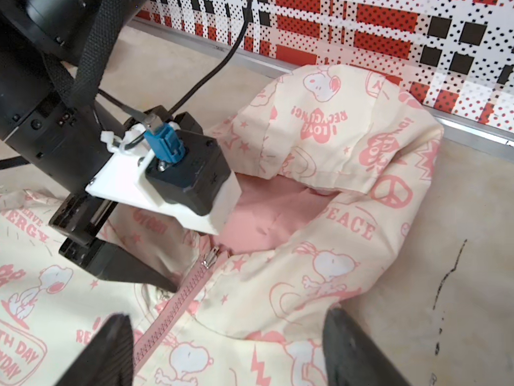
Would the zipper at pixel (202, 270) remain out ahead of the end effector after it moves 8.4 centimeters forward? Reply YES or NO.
YES
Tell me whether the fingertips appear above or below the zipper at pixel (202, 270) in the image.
below
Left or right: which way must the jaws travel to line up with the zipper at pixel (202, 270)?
left
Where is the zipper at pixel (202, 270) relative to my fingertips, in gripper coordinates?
left 1.9 centimeters, then down 11.8 centimeters, then forward 14.3 centimeters
